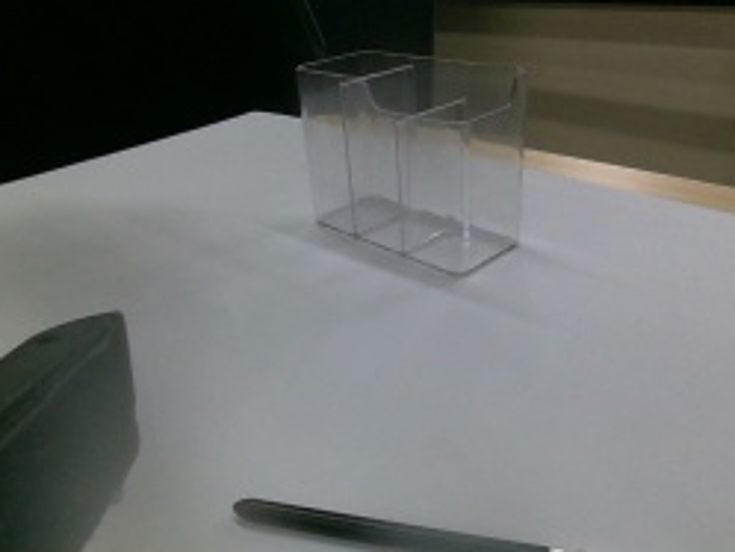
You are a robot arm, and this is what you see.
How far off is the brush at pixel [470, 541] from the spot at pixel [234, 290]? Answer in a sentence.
The estimated distance from the brush at pixel [470, 541] to the spot at pixel [234, 290] is 21 cm.
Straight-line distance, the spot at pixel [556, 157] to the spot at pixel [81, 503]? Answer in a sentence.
Going straight from the spot at pixel [556, 157] to the spot at pixel [81, 503] covers 56 cm.
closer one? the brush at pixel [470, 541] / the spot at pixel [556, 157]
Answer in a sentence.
Between the brush at pixel [470, 541] and the spot at pixel [556, 157], the lens is nearest to the brush at pixel [470, 541].
